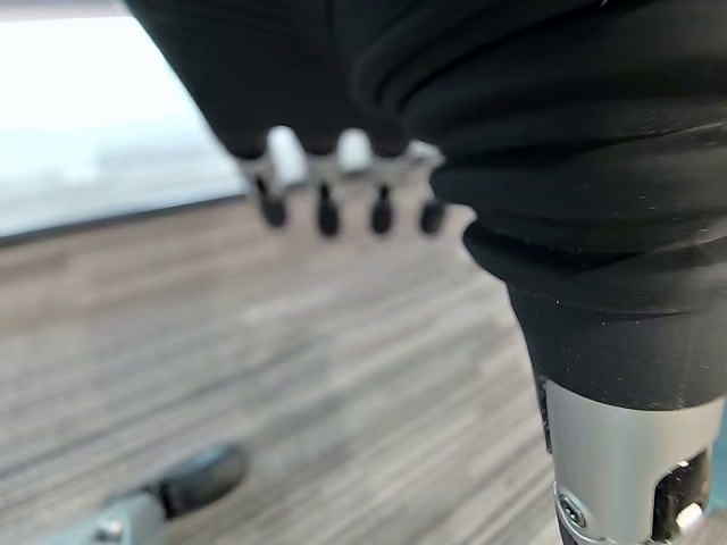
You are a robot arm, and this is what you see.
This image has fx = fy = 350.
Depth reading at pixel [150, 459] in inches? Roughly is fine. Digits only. 21
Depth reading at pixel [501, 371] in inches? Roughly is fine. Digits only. 32
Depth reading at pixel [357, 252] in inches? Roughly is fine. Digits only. 32
